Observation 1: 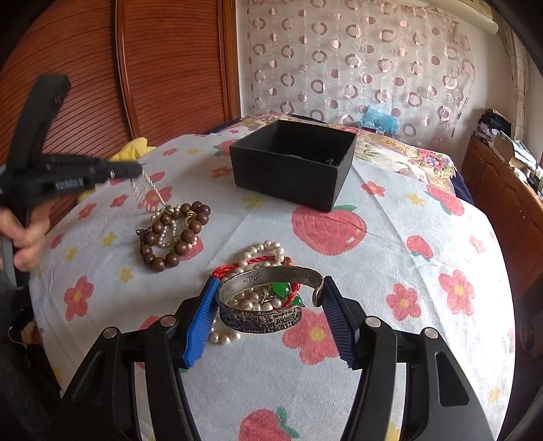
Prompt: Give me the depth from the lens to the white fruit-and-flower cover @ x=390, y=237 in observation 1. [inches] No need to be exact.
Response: Around 8 inches.

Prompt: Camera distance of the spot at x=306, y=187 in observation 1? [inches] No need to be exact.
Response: Around 8 inches.

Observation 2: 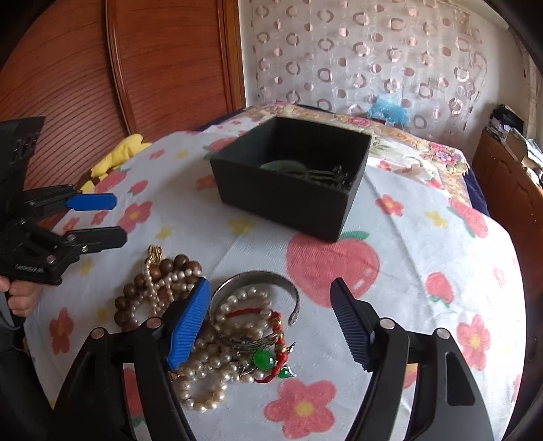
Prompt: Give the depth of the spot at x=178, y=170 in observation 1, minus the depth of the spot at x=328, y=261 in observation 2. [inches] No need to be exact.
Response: 6 inches.

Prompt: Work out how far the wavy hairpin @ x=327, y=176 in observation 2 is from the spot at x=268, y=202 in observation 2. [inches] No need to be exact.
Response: Around 4 inches.

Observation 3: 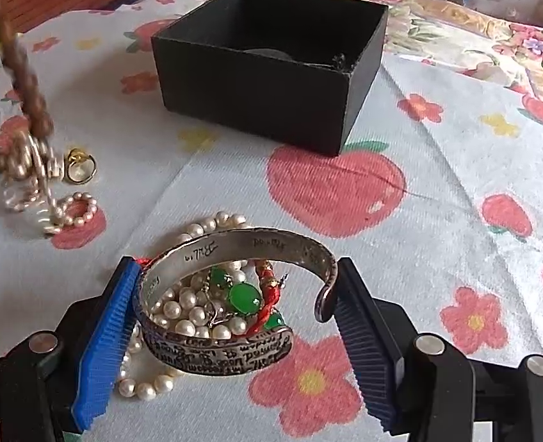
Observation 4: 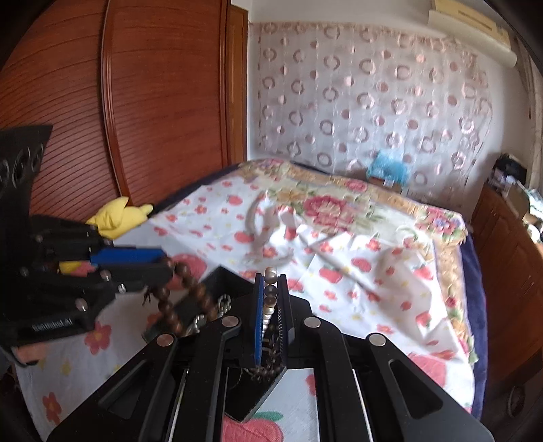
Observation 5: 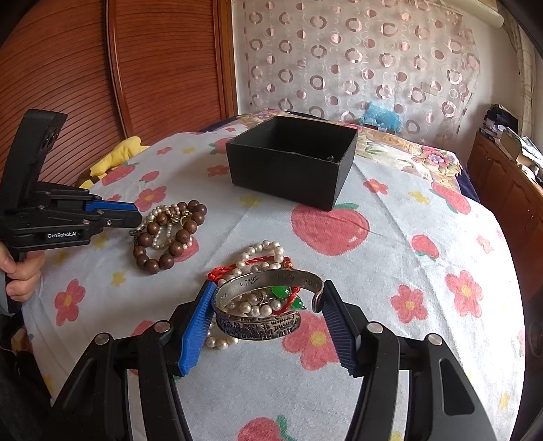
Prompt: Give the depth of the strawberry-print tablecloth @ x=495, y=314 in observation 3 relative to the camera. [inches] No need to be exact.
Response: Around 6 inches.

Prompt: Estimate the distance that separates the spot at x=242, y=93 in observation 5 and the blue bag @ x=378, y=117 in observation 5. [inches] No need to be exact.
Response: Around 56 inches.

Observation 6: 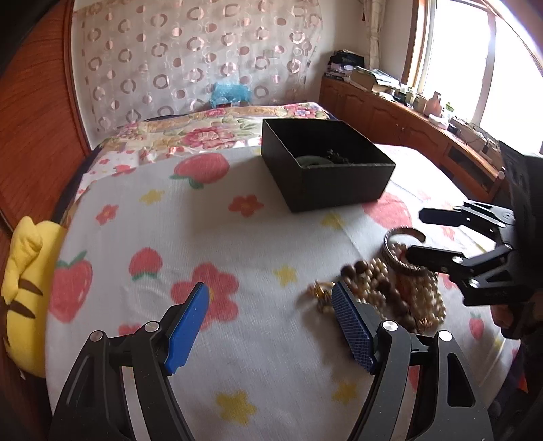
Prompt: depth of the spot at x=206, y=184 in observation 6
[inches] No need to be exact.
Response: Around 9 inches.

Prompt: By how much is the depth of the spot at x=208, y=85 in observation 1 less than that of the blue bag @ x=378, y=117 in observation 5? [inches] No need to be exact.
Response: 24 inches.

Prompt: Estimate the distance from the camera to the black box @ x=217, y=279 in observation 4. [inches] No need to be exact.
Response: Around 9 inches.

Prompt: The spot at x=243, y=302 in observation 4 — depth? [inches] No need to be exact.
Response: Around 4 inches.

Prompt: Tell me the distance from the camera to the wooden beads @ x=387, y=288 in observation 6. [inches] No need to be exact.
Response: Around 6 inches.

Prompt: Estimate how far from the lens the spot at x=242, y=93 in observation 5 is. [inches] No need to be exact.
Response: Around 81 inches.

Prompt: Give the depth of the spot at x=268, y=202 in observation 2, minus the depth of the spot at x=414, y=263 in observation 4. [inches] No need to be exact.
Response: -15 inches.

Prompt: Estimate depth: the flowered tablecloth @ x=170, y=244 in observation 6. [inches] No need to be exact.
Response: Around 7 inches.

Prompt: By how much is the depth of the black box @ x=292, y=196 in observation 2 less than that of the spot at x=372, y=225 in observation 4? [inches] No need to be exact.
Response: 28 inches.

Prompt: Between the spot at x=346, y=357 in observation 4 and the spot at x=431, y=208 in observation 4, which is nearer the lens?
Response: The spot at x=346, y=357 in observation 4.

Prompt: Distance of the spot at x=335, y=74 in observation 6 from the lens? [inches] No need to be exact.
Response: Around 64 inches.

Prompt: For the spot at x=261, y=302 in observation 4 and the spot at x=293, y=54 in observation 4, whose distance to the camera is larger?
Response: The spot at x=293, y=54 in observation 4.

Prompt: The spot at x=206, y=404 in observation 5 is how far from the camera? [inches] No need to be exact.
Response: Around 4 inches.

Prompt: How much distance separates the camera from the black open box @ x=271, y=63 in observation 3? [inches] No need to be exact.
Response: Around 8 inches.

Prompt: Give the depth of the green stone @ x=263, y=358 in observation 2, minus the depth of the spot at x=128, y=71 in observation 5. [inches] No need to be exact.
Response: -19 inches.

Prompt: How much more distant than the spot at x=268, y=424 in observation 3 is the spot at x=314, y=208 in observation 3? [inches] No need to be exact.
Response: Around 3 inches.

